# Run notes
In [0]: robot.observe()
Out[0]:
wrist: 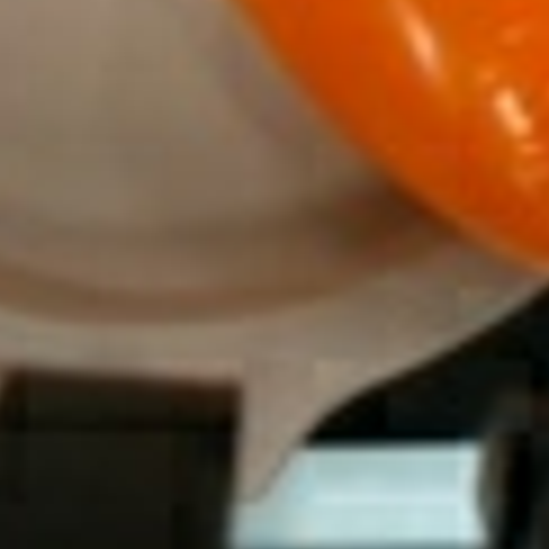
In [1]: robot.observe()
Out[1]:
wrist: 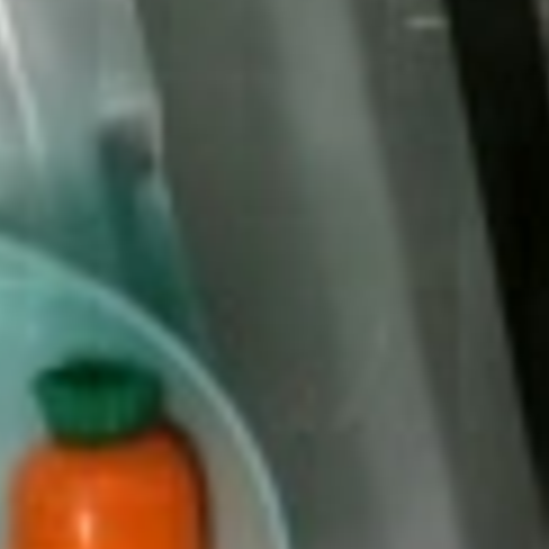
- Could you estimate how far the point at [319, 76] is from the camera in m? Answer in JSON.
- {"answer_m": 0.267}
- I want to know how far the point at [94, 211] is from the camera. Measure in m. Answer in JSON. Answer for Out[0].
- {"answer_m": 0.147}
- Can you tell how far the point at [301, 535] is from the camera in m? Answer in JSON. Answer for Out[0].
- {"answer_m": 0.174}
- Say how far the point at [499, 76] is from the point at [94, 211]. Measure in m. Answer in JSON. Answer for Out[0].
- {"answer_m": 0.052}
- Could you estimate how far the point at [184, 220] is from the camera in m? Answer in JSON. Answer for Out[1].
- {"answer_m": 0.271}
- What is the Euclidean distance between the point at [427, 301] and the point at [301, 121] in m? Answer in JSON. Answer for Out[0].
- {"answer_m": 0.023}
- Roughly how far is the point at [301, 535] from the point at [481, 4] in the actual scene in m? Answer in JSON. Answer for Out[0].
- {"answer_m": 0.085}
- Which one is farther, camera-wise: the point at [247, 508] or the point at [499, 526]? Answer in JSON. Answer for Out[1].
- {"answer": "point at [499, 526]"}
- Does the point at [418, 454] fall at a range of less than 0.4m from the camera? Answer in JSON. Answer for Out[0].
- {"answer": true}
